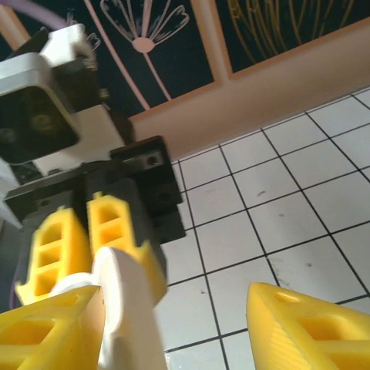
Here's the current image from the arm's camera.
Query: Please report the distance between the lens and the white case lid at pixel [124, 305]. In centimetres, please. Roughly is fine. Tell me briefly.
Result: Approximately 9 centimeters.
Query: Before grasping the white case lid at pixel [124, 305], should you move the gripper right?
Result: No
